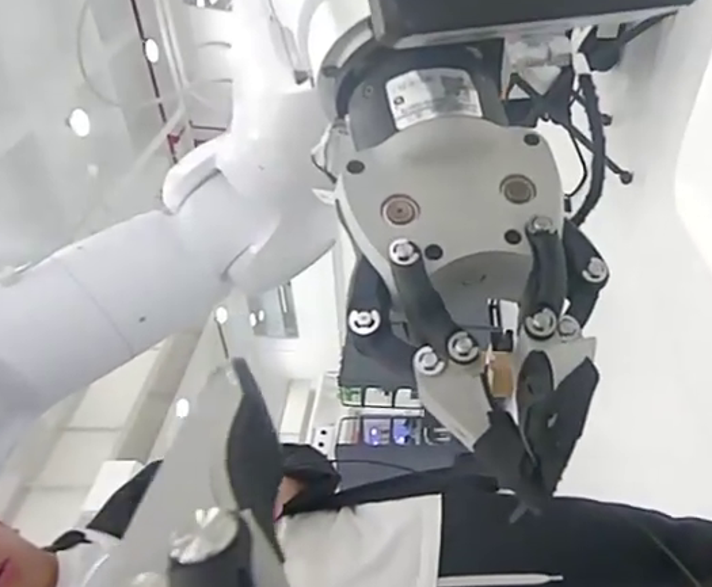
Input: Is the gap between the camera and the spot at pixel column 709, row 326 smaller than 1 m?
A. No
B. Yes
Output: A
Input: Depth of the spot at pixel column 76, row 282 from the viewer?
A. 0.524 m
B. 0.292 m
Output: A
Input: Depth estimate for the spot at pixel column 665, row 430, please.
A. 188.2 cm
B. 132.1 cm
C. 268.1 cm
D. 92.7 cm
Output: A
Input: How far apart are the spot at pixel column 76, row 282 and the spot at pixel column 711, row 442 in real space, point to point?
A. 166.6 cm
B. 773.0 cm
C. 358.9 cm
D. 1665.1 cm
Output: A
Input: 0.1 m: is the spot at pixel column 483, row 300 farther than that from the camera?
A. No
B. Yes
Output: B
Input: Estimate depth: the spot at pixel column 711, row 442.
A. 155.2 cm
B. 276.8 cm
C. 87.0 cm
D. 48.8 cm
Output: A
